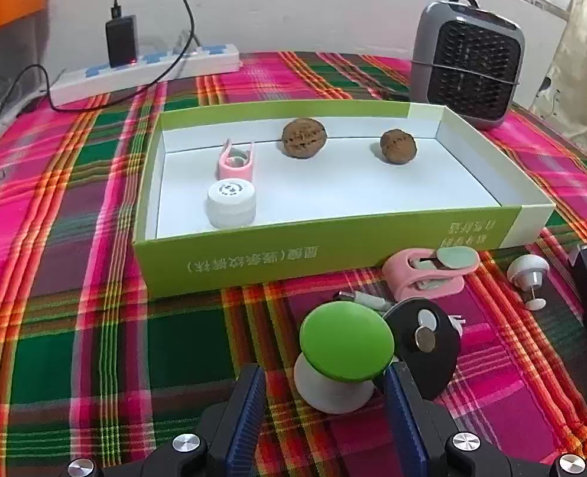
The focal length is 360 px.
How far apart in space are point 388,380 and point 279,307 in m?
0.071

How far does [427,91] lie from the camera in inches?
12.81

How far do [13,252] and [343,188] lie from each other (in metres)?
0.223

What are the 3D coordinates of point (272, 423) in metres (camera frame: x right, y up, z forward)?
(-0.009, -0.069, 0.124)

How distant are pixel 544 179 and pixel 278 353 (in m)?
0.301

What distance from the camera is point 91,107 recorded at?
359mm

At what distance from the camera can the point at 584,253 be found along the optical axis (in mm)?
183

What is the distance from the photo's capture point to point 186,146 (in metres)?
0.262

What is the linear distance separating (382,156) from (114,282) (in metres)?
0.208

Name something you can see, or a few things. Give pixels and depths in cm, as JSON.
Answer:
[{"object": "green-topped knob", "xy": [346, 345], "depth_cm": 11.8}, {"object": "green box", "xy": [325, 256], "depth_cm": 16.9}]

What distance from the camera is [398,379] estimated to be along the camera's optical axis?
100 mm

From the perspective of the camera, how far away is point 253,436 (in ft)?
0.295

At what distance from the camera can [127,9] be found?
0.473 metres

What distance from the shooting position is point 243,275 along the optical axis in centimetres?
16.5

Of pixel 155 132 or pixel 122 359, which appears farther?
pixel 155 132

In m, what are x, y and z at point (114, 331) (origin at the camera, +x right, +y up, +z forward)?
(-0.083, -0.041, 0.150)

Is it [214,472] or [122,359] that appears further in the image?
[122,359]

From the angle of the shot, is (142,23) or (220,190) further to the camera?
(142,23)
